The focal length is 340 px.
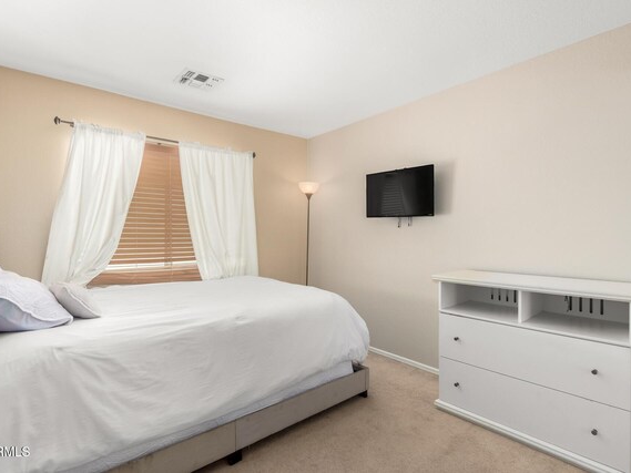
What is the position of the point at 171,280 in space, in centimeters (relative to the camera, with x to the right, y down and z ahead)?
(-146, 45, 337)

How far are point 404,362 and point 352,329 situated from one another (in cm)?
117

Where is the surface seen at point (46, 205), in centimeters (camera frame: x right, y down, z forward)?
(-220, -25, 269)

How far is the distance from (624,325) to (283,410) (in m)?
2.11

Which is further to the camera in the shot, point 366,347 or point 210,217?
point 210,217

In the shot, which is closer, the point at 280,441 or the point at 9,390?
the point at 9,390

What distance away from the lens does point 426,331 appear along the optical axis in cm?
314

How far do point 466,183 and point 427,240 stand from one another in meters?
0.61

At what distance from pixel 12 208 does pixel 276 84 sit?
2.32m

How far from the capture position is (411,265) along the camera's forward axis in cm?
326

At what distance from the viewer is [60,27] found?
206cm

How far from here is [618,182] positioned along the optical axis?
2.15 metres

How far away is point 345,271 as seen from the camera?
394 centimetres

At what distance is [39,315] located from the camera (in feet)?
5.23

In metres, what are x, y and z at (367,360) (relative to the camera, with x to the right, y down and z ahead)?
(0.52, 1.25, 3.40)

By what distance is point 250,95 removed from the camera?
310cm

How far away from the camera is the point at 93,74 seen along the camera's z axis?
266cm

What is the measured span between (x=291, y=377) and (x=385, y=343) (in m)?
1.72

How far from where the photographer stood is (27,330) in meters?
1.54

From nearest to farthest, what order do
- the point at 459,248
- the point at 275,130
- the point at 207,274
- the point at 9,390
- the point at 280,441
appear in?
the point at 9,390 → the point at 280,441 → the point at 459,248 → the point at 207,274 → the point at 275,130

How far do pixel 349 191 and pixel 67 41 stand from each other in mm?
2761

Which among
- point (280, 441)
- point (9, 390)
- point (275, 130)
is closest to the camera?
point (9, 390)
